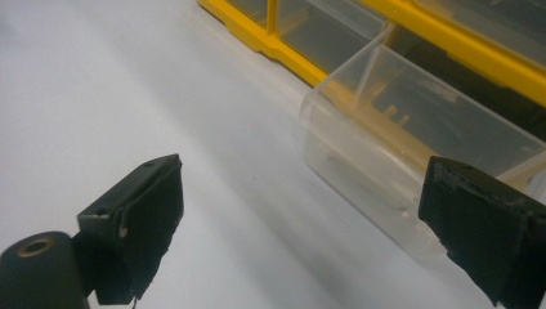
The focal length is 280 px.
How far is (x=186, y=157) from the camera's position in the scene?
25.1cm

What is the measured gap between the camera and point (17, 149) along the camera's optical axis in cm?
24.8

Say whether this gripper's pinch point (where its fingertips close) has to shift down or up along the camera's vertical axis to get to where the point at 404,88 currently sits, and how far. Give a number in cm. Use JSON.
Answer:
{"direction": "up", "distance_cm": 5.3}

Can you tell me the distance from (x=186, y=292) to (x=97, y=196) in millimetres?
110

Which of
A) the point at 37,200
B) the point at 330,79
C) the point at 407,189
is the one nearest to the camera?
the point at 407,189

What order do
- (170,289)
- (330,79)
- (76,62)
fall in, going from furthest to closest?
(76,62), (170,289), (330,79)

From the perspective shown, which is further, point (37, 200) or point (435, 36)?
point (37, 200)

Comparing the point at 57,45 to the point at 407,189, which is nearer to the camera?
the point at 407,189

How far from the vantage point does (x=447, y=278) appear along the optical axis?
208 mm

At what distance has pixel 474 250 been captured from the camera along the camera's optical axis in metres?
0.07

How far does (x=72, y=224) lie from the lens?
21.7 cm

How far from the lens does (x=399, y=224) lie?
20.9 cm

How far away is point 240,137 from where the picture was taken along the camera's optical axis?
10.39 inches

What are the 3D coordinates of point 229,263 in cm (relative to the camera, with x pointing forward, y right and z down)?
(20.8, -3.2, 8.1)

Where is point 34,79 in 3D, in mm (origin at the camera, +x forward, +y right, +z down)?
(289, -248, -78)

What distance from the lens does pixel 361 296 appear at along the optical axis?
0.20 metres

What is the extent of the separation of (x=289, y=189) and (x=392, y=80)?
4.59 inches

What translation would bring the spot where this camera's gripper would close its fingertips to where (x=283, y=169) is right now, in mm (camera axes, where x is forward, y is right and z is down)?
(136, 1, 7)

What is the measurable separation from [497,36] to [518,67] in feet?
0.07

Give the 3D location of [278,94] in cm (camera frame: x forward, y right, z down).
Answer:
(29.2, 0.6, -6.2)

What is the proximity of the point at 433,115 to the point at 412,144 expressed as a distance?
0.04m

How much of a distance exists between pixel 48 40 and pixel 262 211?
31.7 centimetres

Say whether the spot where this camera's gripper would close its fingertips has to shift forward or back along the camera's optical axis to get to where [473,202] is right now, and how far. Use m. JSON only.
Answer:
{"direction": "back", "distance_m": 0.042}

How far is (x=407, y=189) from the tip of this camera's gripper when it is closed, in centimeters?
6.6

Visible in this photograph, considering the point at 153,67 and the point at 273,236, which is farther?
the point at 153,67

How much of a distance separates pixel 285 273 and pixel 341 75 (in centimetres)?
14.5

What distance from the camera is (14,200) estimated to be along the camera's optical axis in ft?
0.74
